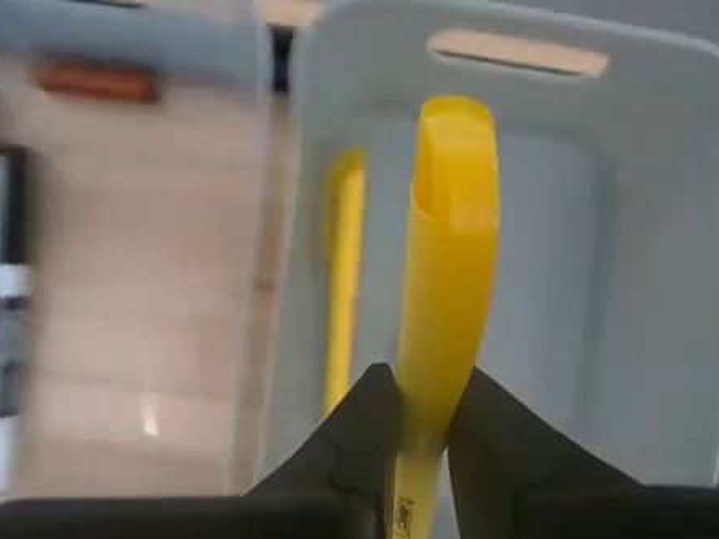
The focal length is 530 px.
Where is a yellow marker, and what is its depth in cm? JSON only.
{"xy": [453, 221], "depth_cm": 7.0}
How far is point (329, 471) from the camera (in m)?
0.063
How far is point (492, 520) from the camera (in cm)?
7.2
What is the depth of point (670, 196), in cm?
18.5
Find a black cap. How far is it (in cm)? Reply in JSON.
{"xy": [17, 209], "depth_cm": 21.5}
